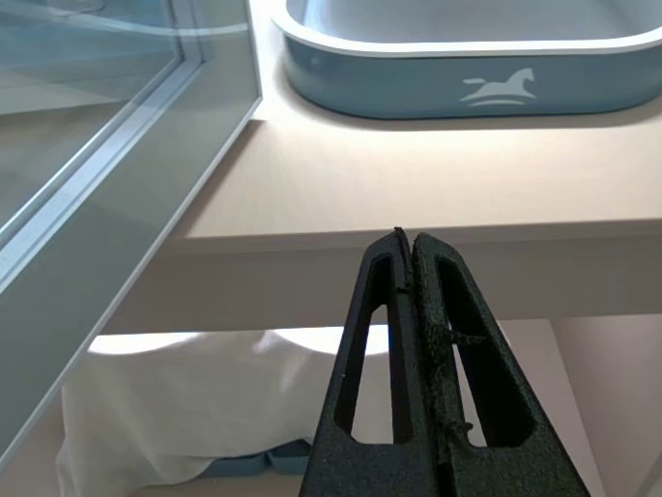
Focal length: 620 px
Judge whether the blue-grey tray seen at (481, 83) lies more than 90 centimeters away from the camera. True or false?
False.

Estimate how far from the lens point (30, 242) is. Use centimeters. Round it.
28 centimeters, roughly.

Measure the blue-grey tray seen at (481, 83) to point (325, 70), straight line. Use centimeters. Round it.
Straight line: 12 centimeters.

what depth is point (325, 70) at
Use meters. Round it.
It's about 0.49 meters away.

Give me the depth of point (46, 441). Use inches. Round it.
I'd estimate 34 inches.

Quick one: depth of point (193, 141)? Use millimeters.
422 millimeters, roughly.

